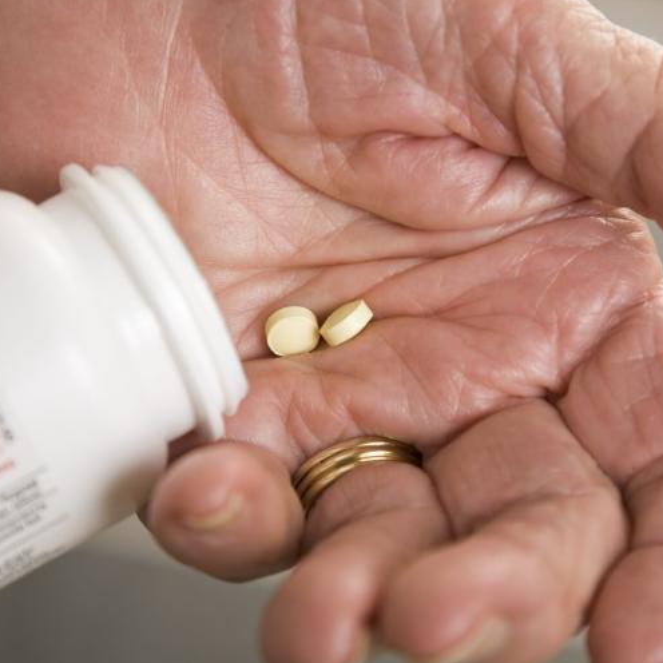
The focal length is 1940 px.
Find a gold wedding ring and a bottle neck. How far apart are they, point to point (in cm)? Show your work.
Gold wedding ring: pixel (346, 463), depth ≈ 28.2 cm
Bottle neck: pixel (157, 285), depth ≈ 25.9 cm
Difference across the image ≈ 3.6 cm
Depth difference = 28.2 - 25.9 = 2.3 cm
Straight-line distance = √(difference across the image² + depth difference²) = √(3.6² + 2.3²) = 4.3 cm
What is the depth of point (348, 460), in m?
0.28
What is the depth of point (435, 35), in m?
0.29
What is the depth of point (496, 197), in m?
0.30
